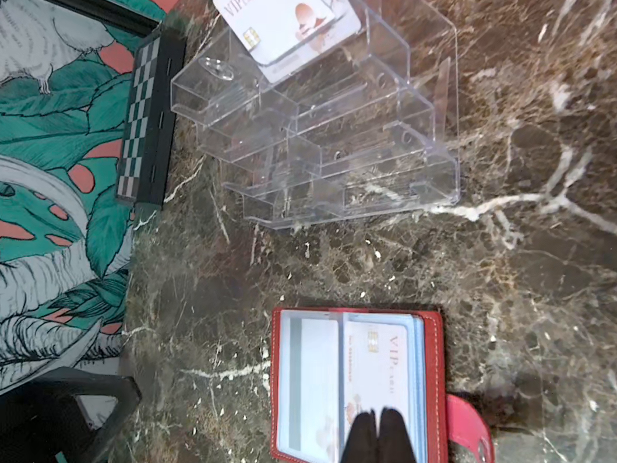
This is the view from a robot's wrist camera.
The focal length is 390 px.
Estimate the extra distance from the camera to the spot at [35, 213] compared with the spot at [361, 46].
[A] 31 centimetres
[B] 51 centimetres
[B] 51 centimetres
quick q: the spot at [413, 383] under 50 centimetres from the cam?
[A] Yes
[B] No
[A] Yes
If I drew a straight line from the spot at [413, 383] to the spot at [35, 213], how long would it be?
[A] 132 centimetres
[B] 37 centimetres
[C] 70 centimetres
[C] 70 centimetres
